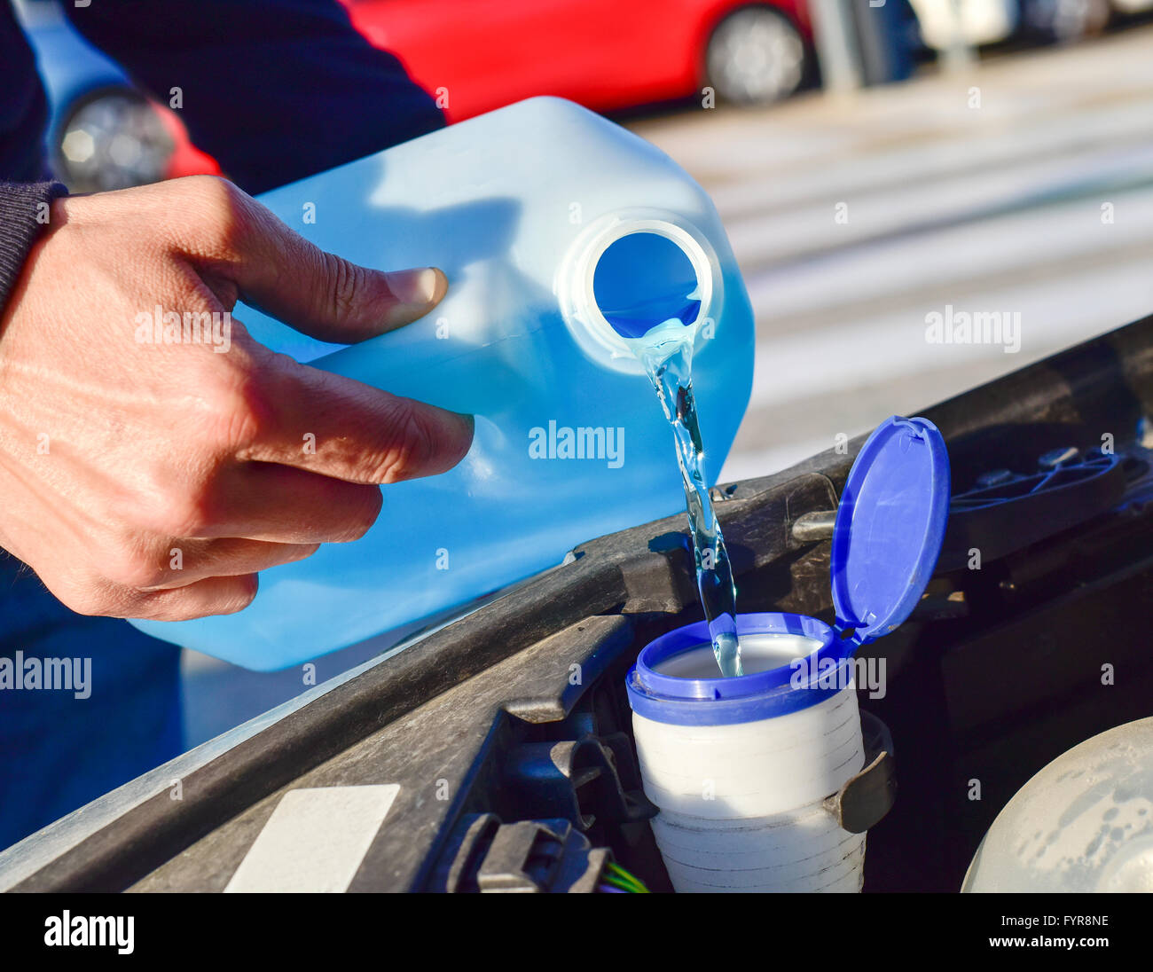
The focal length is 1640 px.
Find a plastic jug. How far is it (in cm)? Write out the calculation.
Pixel: (503, 361)
Edge pixels: (281, 665), (641, 139)
Size in pixels = sqrt((641 - 281)^2 + (665 - 139)^2) = 637 px
Real size: about 21.0 cm
Depth = focal length * real size / size in pixels = 1640 * 21.0 / 637 = 54.1 cm
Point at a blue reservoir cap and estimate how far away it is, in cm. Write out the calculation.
Pixel: (890, 526)
Edge pixels: (860, 644), (915, 419)
Size in pixels = sqrt((915 - 860)^2 + (644 - 419)^2) = 232 px
Real size: about 6.3 cm
Depth = focal length * real size / size in pixels = 1640 * 6.3 / 232 = 44.5 cm
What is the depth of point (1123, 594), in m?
0.490
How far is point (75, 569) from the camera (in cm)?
48.5
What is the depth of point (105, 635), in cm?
61.5
